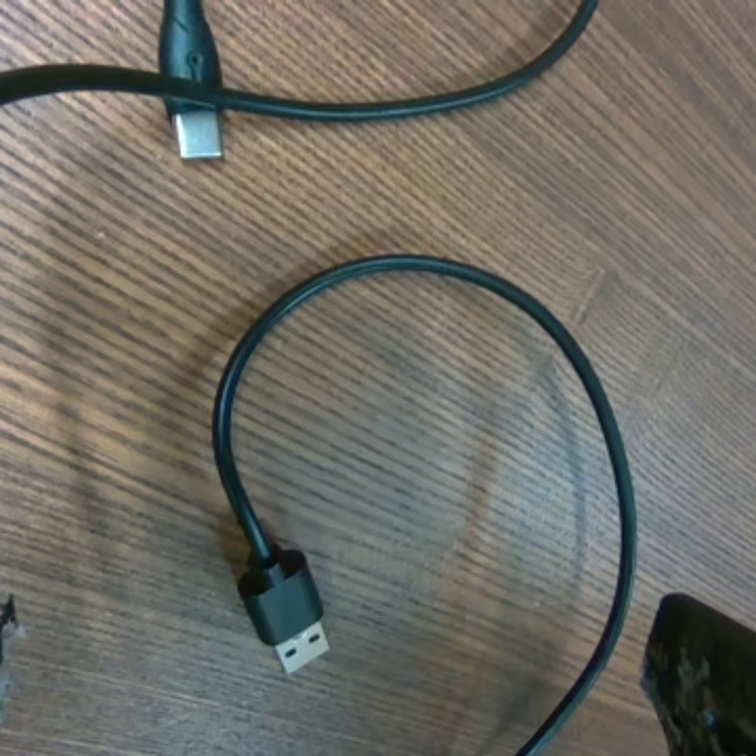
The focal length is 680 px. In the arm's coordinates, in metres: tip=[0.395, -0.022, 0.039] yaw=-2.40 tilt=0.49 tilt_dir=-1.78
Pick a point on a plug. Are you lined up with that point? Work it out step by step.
Plug: at (278, 589)
Spot straight below the gripper: (234, 507)
Offset right in the image ≈ 0.008 m
Offset up in the image ≈ -0.018 m
Image right, in the arm's axes = (cos(yaw), sin(yaw)) = (cos(-2.40), sin(-2.40)) = (-0.737, -0.675)
Image up, in the arm's axes = (-sin(yaw), cos(yaw)) = (0.675, -0.737)
Move = offset right × image right + offset up × image up = 0.008 × (-0.737, -0.675) + (-0.018) × (0.675, -0.737) = (-0.018, 0.008) m
Goal = tip + move = (0.395, -0.022) + (-0.018, 0.008) = (0.377, -0.014) m
Length of the move = √((-0.018)² + 0.008²) = 0.01970 m
Lined up (within 0.02 m)? 0.01970 < 0.02, so yes
